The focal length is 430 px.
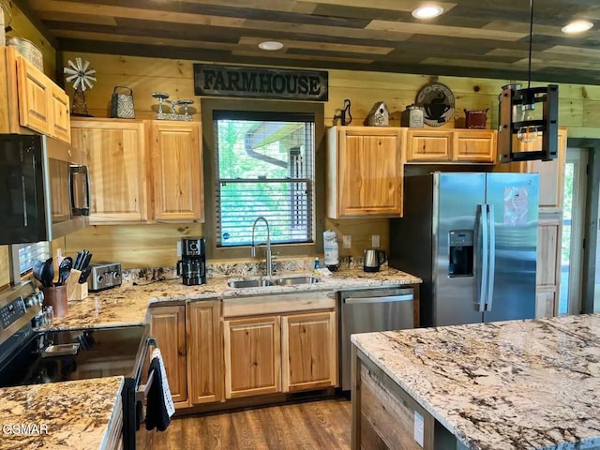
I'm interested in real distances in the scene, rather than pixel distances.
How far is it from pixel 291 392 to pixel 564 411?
2206 millimetres

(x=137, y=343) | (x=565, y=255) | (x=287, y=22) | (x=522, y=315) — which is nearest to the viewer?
(x=137, y=343)

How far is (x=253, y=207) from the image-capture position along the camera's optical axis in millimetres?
3672

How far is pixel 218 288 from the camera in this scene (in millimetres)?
3139

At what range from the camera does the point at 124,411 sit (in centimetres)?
163

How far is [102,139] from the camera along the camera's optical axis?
3.00 m

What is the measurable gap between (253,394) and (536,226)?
8.33ft

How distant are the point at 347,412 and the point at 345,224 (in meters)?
1.53

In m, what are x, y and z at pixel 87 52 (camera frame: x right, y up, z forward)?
(-1.57, 1.27, 3.20)

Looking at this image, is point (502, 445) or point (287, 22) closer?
point (502, 445)

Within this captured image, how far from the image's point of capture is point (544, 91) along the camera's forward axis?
5.93 feet

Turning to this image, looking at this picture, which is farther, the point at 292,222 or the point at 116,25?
the point at 292,222

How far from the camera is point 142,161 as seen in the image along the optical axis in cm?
307

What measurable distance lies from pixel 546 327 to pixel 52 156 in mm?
2349

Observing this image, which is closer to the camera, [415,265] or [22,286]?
[22,286]

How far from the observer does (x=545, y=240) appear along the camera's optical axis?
387 centimetres

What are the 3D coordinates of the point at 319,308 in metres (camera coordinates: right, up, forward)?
(0.14, -0.62, 3.21)

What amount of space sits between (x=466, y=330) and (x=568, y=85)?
346 cm

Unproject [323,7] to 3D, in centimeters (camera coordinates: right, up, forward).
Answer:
(14, 129, 258)

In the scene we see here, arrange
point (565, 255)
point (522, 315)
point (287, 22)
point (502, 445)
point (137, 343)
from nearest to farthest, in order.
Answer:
point (502, 445), point (137, 343), point (287, 22), point (522, 315), point (565, 255)

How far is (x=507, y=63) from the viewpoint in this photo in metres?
3.82

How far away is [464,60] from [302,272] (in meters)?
2.28

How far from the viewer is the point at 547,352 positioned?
179 cm
